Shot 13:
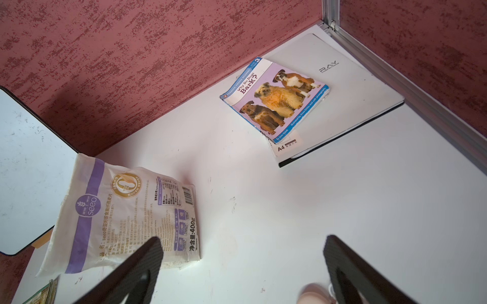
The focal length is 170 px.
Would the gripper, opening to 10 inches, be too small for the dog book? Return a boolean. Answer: False
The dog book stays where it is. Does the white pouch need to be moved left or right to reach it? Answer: Right.
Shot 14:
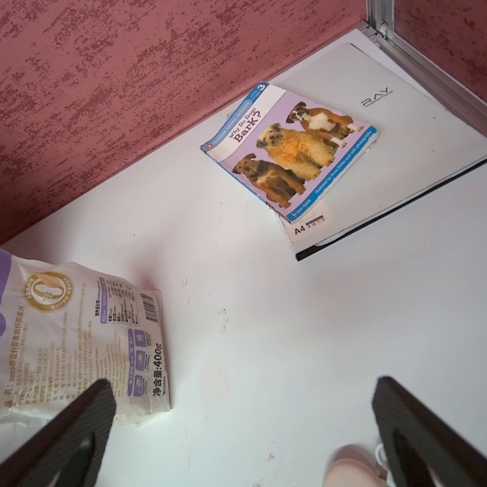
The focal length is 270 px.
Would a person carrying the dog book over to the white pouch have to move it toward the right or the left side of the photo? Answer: Left.
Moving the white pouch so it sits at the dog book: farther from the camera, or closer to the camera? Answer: Farther.
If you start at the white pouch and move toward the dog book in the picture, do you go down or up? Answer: Up.
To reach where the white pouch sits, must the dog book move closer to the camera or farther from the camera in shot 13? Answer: Closer.
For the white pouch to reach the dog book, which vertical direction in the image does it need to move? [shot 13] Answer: Up.
